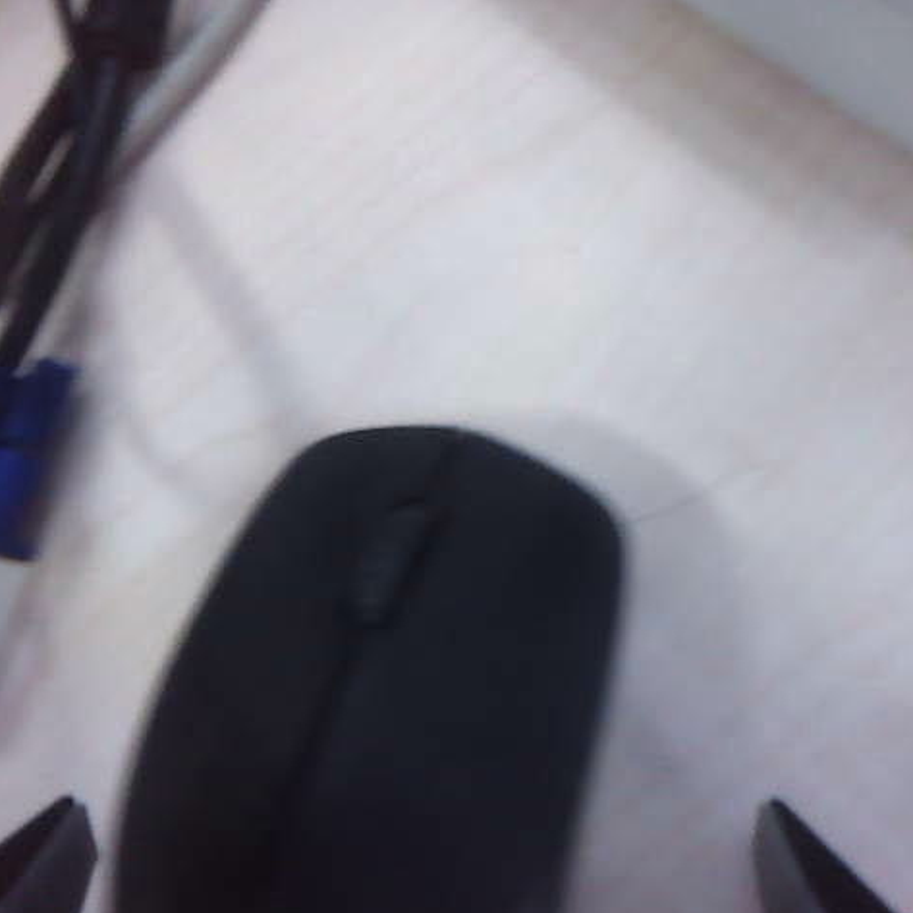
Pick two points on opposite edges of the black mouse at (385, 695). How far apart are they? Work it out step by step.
Physical span ~ 5.8 cm
Opposite edges: (178, 654), (592, 737)
Apparent span = sqrt((592 - 178)**2 + (737 - 654)**2) = 422 px
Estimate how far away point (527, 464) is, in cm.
12.6
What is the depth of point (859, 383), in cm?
13.3
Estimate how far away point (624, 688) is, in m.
0.13
